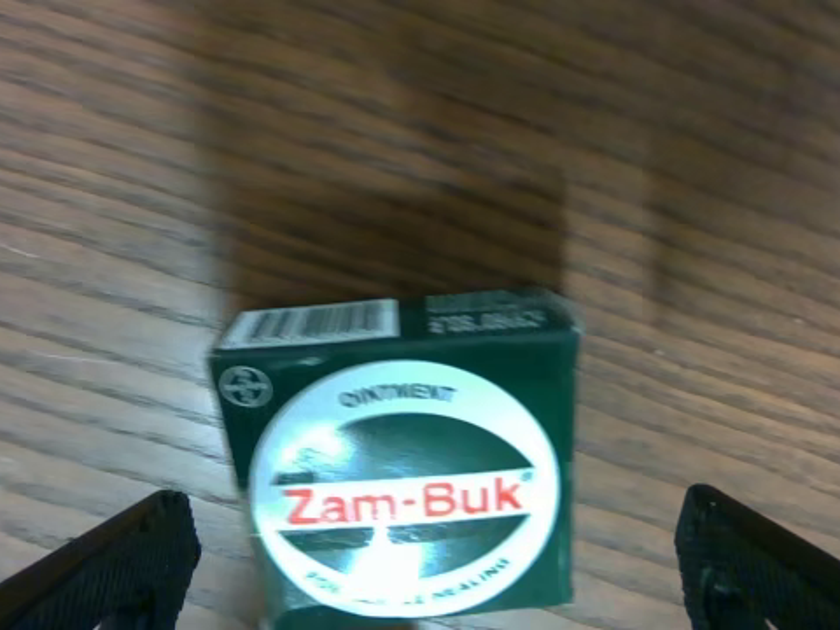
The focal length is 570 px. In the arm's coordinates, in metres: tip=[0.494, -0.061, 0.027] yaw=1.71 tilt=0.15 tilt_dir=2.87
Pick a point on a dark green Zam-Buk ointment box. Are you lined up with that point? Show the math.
Dark green Zam-Buk ointment box: pixel (396, 401)
Going straight down, the gripper lands at: (414, 491)
Offset right in the image ≈ -0.004 m
Offset up in the image ≈ 0.018 m
Image right, in the arm's axes = (cos(yaw), sin(yaw)) = (cos(1.71), sin(1.71)) = (-0.139, 0.990)
Image up, in the arm's axes = (-sin(yaw), cos(yaw)) = (-0.990, -0.139)
Move = offset right * image right + offset up * image up = -0.004 * (-0.139, 0.990) + 0.018 * (-0.990, -0.139) = (-0.017, -0.006) m
New position = tip + move = (0.494, -0.061) + (-0.017, -0.006) = (0.477, -0.067) m
Length of the move = sqrt((-0.017)^2 + (-0.006)^2) = 0.018 m
Lined up (within 0.02 m)? 0.018 < 0.02, so yes
